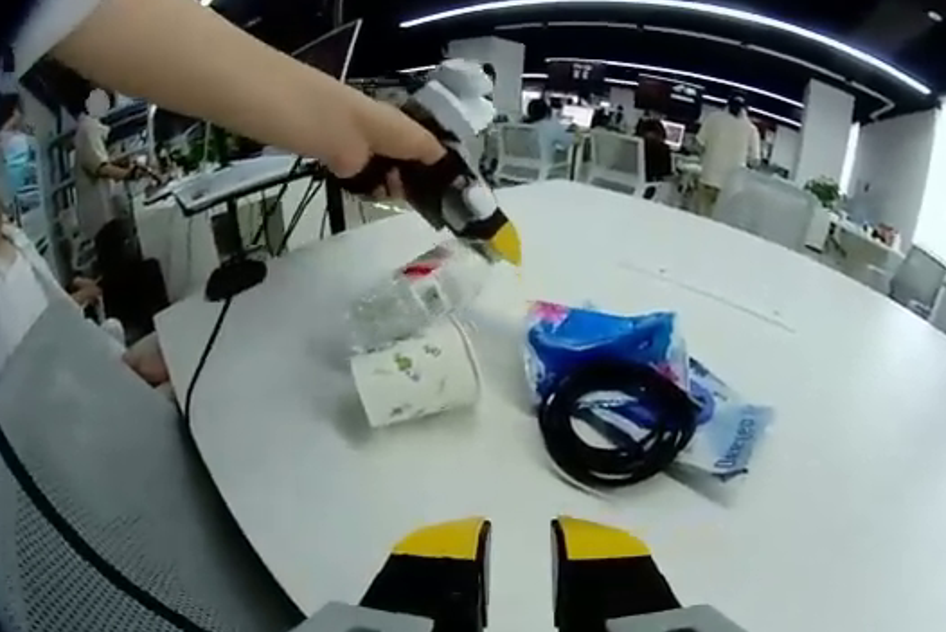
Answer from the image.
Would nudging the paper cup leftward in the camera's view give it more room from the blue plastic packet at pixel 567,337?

Yes

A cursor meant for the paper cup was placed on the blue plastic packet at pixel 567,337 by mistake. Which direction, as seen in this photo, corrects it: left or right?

Left

